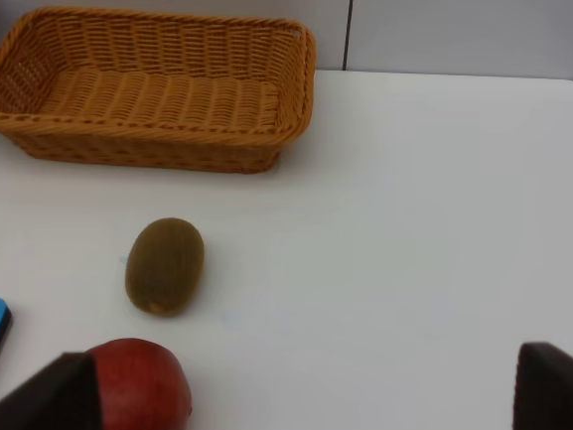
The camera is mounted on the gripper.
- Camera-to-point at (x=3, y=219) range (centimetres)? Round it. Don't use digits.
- Fifty-one centimetres.
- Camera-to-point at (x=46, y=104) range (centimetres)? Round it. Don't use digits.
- Sixty-one centimetres.
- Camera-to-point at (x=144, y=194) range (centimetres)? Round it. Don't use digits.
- Fifty-four centimetres.
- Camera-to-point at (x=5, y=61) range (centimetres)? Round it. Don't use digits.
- Fifty-seven centimetres.
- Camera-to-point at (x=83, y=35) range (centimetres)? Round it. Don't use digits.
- Sixty-four centimetres.
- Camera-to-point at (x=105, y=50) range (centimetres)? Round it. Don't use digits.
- Sixty-five centimetres.
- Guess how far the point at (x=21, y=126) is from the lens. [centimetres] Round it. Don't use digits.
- Forty-nine centimetres.
